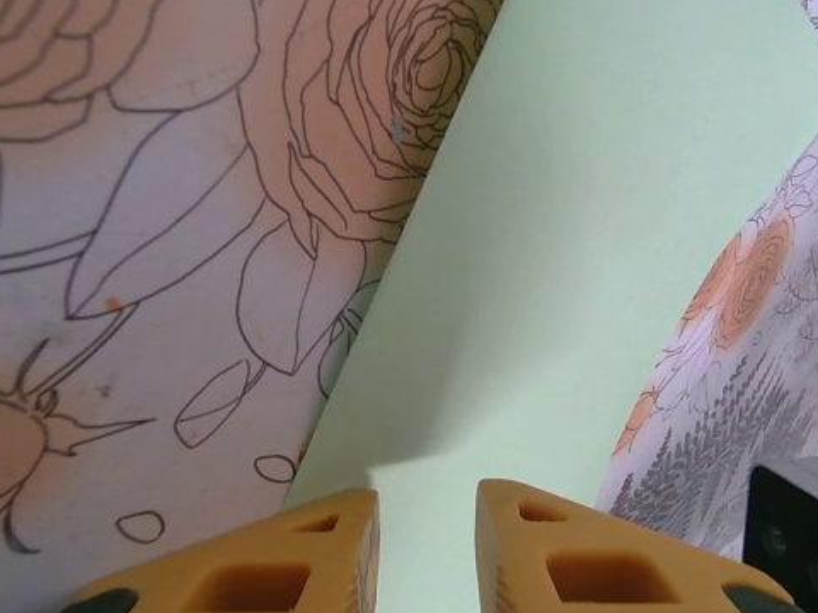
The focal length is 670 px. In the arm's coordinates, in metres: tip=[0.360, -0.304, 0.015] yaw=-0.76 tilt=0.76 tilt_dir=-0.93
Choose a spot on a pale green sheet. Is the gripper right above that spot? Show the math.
Pale green sheet: at (655, 77)
Spot straight below the gripper: (401, 494)
Offset right in the picture ≈ 0.049 m
Offset up in the picture ≈ 0.050 m
Picture right, in the arm's axes = (cos(yaw), sin(yaw)) = (cos(-0.76), sin(-0.76)) = (0.725, -0.689)
Picture up, in the arm's axes = (-sin(yaw), cos(yaw)) = (0.689, 0.725)
Move = offset right × picture right + offset up × picture up = 0.049 × (0.725, -0.689) + 0.050 × (0.689, 0.725) = (0.070, 0.002) m
Target = tip + move = (0.360, -0.304) + (0.070, 0.002) = (0.430, -0.302) m
Length of the move = √(0.070² + 0.002²) = 0.070 m
Lined up (within 0.02 m)? 0.070 ≥ 0.02, so no
